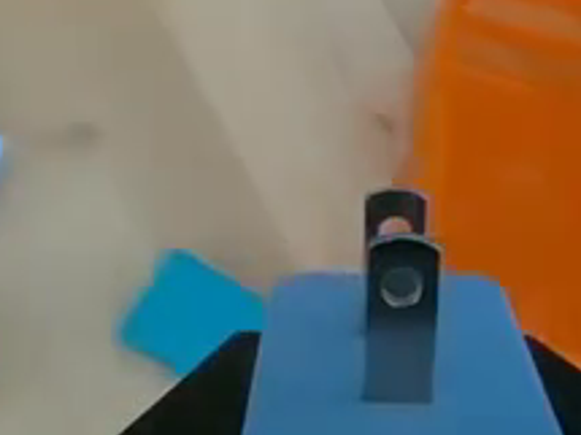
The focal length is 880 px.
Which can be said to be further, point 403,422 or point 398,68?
point 398,68

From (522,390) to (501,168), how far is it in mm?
297

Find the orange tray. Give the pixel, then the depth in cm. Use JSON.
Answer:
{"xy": [568, 198], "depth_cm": 37.6}

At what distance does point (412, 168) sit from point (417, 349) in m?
0.265

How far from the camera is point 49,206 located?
12.39 inches

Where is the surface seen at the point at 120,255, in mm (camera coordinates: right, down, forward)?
(-61, 14, 315)

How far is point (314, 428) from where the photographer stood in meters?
0.076

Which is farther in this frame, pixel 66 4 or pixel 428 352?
pixel 66 4

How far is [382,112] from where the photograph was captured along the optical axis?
36.6 cm

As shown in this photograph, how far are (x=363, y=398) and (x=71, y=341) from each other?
23.7cm

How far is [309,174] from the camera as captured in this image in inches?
13.66

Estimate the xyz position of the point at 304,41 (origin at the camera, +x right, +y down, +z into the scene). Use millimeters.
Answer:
(6, -74, 367)

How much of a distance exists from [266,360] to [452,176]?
0.937 ft

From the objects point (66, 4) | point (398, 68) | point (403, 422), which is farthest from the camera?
point (398, 68)

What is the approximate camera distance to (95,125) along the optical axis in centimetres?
32.9

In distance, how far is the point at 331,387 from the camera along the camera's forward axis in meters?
0.082

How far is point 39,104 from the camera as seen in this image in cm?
32.6

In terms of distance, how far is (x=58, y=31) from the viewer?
0.339m
